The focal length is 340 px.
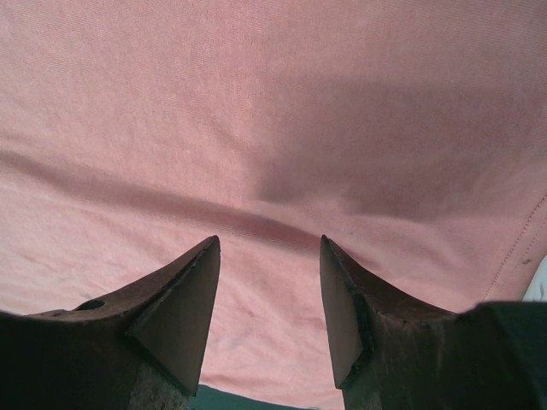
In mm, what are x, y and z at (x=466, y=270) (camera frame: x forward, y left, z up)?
(180, -100, -36)

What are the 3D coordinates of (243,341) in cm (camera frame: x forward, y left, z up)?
(26.3, 2.9, -10.9)

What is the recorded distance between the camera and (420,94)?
126 mm

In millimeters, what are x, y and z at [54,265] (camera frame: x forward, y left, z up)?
(236, 161, -44)

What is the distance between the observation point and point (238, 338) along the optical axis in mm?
263

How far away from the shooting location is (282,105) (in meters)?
0.138

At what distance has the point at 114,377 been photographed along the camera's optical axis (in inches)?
2.40

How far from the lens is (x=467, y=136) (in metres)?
0.134

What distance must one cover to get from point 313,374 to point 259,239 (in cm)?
16.2

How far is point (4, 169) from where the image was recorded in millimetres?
183

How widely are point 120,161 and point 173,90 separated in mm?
52

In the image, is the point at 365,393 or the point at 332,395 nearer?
the point at 365,393

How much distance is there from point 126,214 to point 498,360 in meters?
0.191

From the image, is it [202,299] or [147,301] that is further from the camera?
[202,299]

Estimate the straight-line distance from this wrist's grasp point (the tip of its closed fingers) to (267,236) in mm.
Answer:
36

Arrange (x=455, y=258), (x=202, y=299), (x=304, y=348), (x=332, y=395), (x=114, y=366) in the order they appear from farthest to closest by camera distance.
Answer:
(x=332, y=395) > (x=304, y=348) > (x=455, y=258) > (x=202, y=299) > (x=114, y=366)

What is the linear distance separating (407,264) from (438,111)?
88mm

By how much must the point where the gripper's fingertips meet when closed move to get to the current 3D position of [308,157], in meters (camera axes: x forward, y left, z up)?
(0.002, -0.018, 0.039)

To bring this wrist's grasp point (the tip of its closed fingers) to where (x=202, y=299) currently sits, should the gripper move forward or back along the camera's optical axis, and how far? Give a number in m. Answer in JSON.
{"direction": "back", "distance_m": 0.032}

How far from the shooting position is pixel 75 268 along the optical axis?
23.5 centimetres

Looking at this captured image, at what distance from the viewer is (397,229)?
0.169 m

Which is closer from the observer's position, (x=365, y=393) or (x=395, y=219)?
(x=365, y=393)

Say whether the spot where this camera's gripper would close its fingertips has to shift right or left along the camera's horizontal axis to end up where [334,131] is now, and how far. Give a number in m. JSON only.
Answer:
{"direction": "right", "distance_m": 0.028}

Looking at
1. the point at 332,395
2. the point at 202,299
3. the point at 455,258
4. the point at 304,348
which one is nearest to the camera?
the point at 202,299

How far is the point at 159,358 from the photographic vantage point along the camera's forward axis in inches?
3.05

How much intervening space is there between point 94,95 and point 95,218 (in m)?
0.080

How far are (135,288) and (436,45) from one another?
12.4 centimetres
